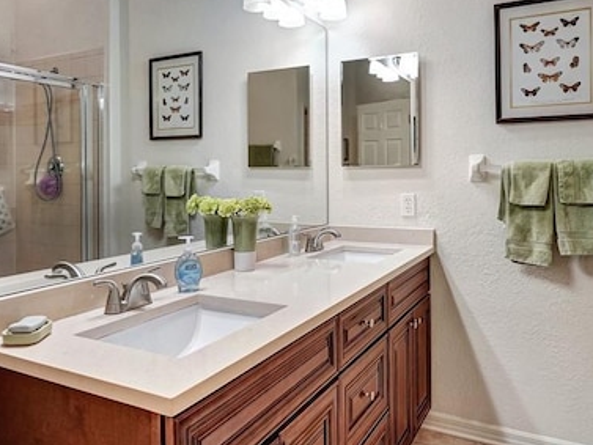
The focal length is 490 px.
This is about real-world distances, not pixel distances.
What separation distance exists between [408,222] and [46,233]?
1622 mm

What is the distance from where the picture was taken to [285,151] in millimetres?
2266

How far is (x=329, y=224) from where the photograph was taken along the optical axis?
2559 mm

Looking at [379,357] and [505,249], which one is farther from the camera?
[505,249]

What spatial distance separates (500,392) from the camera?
7.25ft

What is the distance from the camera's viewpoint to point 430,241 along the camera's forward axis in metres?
2.29

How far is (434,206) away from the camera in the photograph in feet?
7.51

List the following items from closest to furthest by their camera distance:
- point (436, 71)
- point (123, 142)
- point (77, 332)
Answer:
point (77, 332), point (123, 142), point (436, 71)

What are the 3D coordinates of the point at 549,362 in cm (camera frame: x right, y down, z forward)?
(108, 60, 211)

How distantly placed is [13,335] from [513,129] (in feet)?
6.46

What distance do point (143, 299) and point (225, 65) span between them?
3.35 feet

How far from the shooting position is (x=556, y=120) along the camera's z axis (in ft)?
6.58

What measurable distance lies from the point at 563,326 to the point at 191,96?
1772 mm

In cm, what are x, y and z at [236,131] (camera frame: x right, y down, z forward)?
(-24, -37, 197)

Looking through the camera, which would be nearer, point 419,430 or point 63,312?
point 63,312

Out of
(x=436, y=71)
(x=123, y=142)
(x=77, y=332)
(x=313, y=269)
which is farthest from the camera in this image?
(x=436, y=71)

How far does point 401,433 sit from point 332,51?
5.97ft

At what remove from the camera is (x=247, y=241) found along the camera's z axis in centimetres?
185

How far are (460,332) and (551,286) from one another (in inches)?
17.5

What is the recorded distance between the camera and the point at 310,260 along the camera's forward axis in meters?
2.06

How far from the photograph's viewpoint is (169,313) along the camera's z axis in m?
1.34

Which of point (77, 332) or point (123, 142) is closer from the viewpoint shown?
point (77, 332)

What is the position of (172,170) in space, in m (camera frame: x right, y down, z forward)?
(-0.42, -0.18, 1.66)
